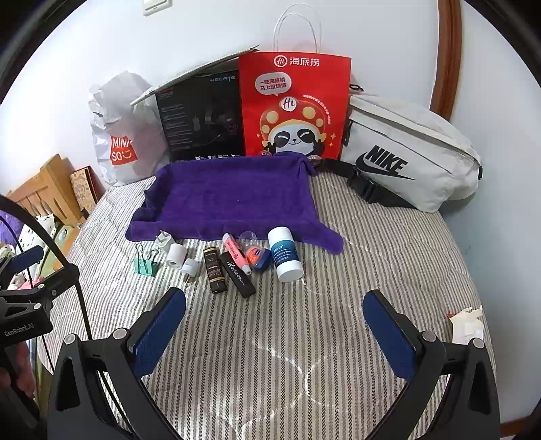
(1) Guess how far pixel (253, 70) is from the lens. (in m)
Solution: 0.327 m
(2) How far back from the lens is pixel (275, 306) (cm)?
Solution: 26.3 cm
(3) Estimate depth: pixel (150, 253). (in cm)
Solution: 32.1 cm
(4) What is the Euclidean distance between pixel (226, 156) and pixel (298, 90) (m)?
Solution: 0.243 m
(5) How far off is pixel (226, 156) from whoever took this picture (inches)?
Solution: 19.6 in
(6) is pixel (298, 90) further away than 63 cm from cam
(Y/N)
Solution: N
